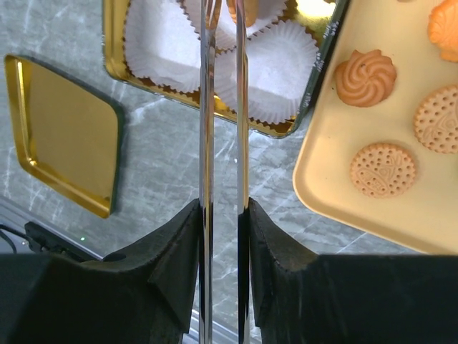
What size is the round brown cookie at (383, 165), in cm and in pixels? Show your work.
Actual size ≈ 4.5 cm
Edges: (383, 143), (383, 197)
Size in the image = 197 − 143 = 54 px
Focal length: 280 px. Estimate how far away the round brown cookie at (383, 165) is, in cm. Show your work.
Depth = focal length × actual size ÷ size in the image = 280 × 4.5 ÷ 54 = 23.3 cm
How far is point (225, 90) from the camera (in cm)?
23.6
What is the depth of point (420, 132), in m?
0.20
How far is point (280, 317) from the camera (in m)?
0.06
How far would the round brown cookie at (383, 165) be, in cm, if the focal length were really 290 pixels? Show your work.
Depth = focal length × actual size ÷ size in the image = 290 × 4.5 ÷ 54 = 24.2 cm
